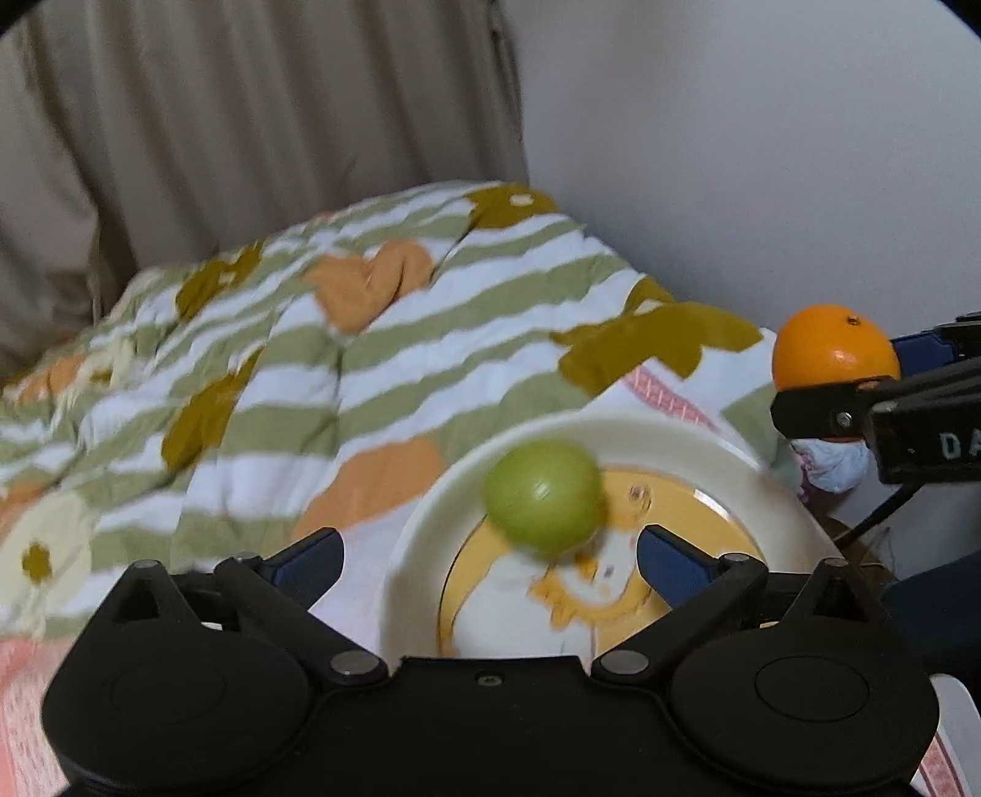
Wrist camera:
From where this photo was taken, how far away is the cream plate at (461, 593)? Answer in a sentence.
The z-distance from the camera to the cream plate at (461, 593) is 20.5 cm.
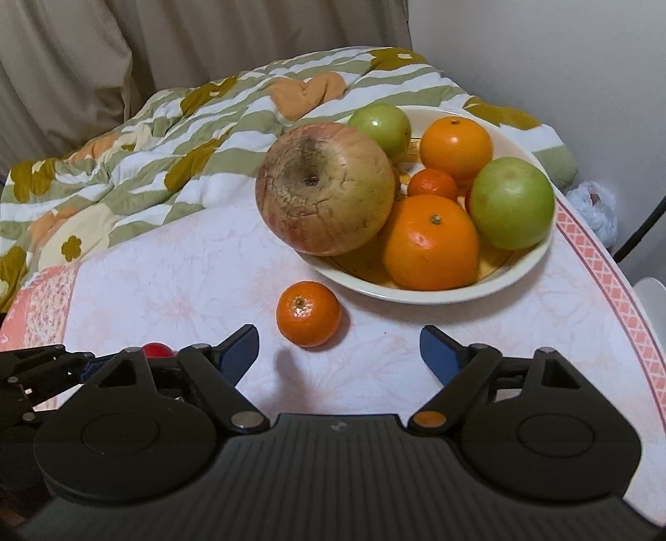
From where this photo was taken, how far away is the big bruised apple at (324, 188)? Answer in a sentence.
The z-distance from the camera to the big bruised apple at (324, 188) is 14.0 cm.
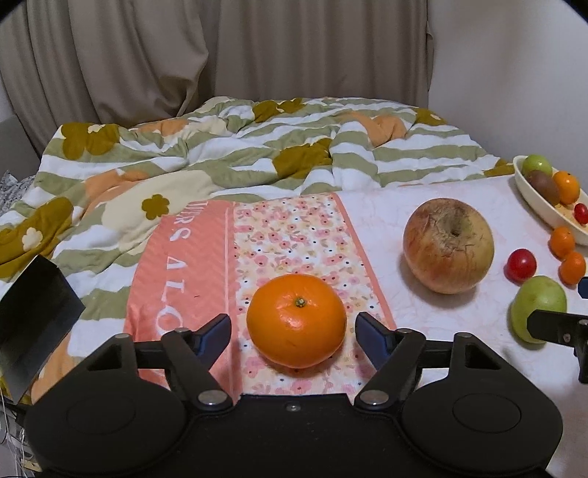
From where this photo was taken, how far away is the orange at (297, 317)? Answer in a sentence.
The z-distance from the camera to the orange at (297, 317) is 14.4 cm.
